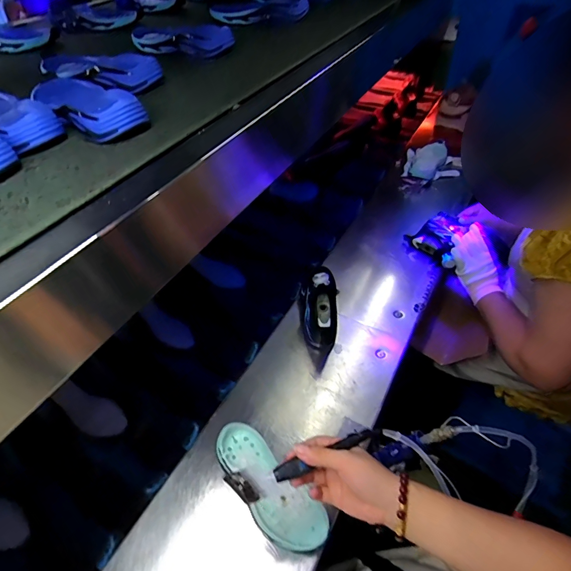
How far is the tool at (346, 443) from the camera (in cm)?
42.5
